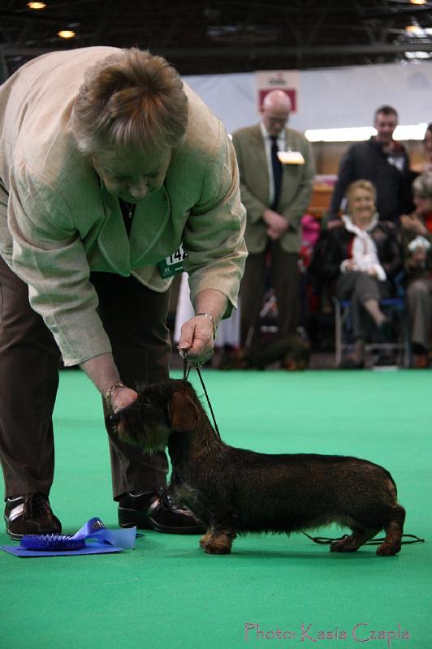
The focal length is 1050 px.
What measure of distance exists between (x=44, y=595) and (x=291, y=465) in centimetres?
71

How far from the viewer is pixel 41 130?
2328mm

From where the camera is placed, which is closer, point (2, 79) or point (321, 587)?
point (321, 587)

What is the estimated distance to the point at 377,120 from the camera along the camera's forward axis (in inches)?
339

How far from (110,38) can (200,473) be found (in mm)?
13776

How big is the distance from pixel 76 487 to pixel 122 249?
118 centimetres

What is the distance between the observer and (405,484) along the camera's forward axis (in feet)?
11.3

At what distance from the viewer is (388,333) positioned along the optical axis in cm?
890

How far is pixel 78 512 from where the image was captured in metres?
3.11

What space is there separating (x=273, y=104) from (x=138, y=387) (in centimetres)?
570

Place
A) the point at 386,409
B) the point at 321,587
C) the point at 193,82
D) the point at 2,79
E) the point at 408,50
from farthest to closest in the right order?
the point at 408,50, the point at 193,82, the point at 386,409, the point at 2,79, the point at 321,587

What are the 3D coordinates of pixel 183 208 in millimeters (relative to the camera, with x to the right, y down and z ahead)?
(-76, -277, 2508)

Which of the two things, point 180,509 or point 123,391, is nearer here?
point 123,391

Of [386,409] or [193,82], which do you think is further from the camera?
[193,82]

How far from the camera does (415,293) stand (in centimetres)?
859

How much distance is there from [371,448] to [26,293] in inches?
75.3

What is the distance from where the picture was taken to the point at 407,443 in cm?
439

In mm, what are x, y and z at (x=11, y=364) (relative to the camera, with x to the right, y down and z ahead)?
(-553, 109, 2854)

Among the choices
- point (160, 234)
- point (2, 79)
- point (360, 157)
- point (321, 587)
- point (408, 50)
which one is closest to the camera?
point (321, 587)

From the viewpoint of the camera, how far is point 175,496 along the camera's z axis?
8.59 feet

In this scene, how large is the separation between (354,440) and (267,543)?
1.76 metres

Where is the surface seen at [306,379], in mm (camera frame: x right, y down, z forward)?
(653, 395, 7602)

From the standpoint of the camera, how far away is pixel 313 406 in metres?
5.87
